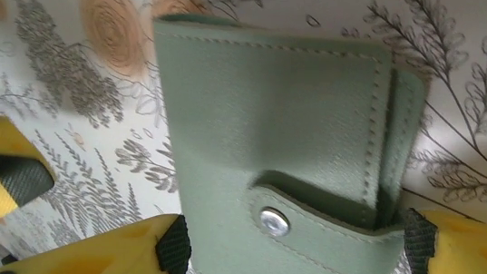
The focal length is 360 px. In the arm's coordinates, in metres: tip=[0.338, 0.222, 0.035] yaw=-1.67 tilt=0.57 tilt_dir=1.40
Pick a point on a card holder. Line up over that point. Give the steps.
Card holder: pixel (272, 139)
Spot straight below the gripper: (308, 214)
Offset right in the image ~ -0.013 m
Offset up in the image ~ 0.020 m
Image right, in the arm's axes = (cos(yaw), sin(yaw)) = (cos(-1.67), sin(-1.67)) = (-0.099, -0.995)
Image up, in the arm's axes = (-sin(yaw), cos(yaw)) = (0.995, -0.099)
Move = offset right * image right + offset up * image up = -0.013 * (-0.099, -0.995) + 0.020 * (0.995, -0.099) = (0.021, 0.011) m
Goal = tip + move = (0.338, 0.222) + (0.021, 0.011) = (0.359, 0.233) m
Length of the move = sqrt(0.021**2 + 0.011**2) = 0.024 m
Lined up before the move (within 0.02 m)? 0.024 >= 0.02, so no
